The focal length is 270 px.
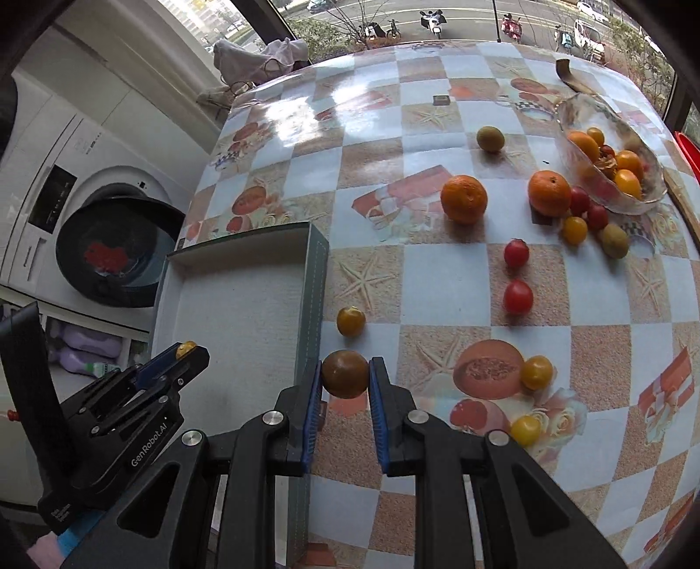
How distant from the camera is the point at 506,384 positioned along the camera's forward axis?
0.494 ft

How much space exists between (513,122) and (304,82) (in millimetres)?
329

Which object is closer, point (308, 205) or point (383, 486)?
point (383, 486)

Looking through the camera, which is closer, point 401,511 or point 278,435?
point 278,435

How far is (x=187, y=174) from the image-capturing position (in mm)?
951

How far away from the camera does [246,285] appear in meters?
0.251

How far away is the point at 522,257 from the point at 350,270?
0.439 feet

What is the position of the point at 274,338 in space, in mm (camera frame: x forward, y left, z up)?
(223, 59, -34)

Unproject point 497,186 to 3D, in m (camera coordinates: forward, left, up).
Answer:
(0.187, -0.131, 0.096)

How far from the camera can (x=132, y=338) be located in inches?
30.20

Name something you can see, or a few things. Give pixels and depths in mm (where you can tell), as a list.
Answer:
- darker fruit (344,373): 110 mm
- glass bowl (573,145)
- table (438,285): 187 mm

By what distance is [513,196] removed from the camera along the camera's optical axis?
18.0 centimetres

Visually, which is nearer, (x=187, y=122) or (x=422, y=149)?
(x=422, y=149)

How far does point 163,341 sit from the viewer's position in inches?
10.39

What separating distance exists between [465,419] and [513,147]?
24.1 cm

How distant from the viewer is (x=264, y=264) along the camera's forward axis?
0.818 ft

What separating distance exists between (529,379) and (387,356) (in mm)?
101

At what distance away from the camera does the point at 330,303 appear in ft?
0.708
